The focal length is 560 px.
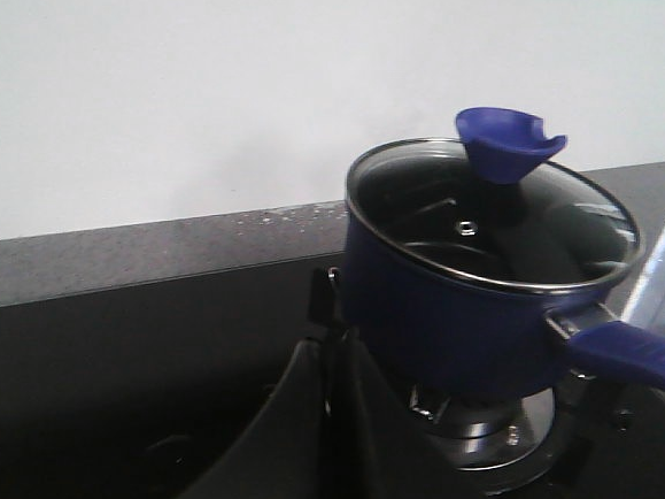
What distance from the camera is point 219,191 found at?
0.564 meters

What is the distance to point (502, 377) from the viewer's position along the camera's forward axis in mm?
307

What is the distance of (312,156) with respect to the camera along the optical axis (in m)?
0.584

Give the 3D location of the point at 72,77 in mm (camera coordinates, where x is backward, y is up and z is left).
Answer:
(-450, 138, 209)

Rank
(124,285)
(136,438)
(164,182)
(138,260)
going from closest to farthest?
(136,438) < (124,285) < (138,260) < (164,182)

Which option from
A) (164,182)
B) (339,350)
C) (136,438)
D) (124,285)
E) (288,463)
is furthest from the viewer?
(164,182)

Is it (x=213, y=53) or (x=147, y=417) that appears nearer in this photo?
(x=147, y=417)

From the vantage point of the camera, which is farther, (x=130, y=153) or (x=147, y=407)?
(x=130, y=153)

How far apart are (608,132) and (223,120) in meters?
0.495

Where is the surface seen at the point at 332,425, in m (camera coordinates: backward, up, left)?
(-0.091, -0.028, 0.000)

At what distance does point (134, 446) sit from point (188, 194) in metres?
0.267

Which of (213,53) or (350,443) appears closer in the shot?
(350,443)

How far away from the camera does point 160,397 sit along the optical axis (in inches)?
14.98

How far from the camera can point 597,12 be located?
61.0 centimetres

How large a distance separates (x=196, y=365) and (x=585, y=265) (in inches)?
10.40

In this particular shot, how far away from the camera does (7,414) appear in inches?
14.14

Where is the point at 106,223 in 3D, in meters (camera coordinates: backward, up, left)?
(-0.534, 0.025, 0.214)

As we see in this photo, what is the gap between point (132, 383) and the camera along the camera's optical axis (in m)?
0.388

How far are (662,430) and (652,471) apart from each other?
0.126 feet

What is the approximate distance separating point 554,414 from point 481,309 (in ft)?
0.460

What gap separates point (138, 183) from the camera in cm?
52.4

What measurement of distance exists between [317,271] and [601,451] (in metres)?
0.215

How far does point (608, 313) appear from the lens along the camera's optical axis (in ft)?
0.905
